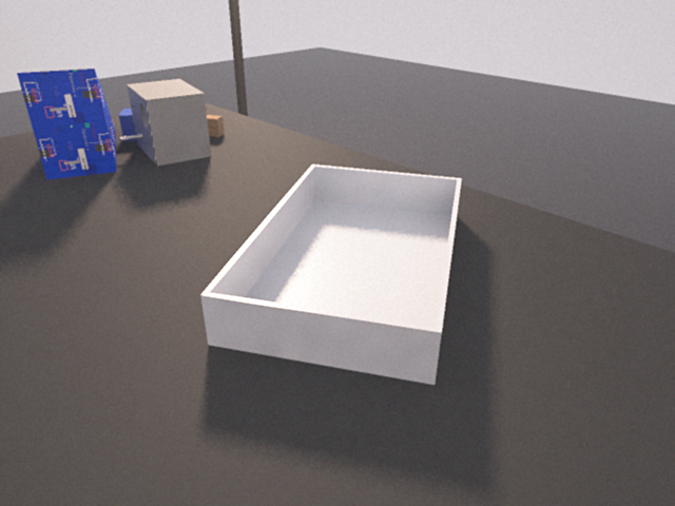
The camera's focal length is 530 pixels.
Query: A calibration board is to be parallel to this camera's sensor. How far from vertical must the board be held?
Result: approx. 30 degrees
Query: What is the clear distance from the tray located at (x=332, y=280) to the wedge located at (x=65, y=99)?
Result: approx. 9 in
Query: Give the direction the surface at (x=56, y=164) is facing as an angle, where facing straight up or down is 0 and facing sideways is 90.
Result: approx. 90 degrees
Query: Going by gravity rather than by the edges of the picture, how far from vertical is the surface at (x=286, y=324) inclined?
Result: approx. 0 degrees
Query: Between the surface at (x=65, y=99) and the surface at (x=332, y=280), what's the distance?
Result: approx. 14 in
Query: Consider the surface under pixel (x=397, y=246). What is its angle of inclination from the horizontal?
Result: approx. 0 degrees
